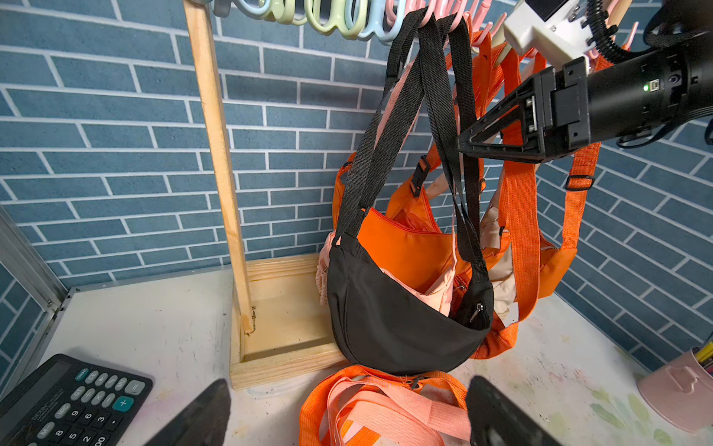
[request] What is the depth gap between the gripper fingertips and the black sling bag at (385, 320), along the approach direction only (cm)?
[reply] 22.3 centimeters
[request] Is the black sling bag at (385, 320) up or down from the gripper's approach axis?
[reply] down
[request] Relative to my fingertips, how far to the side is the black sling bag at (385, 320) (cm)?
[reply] right 5.5 centimeters
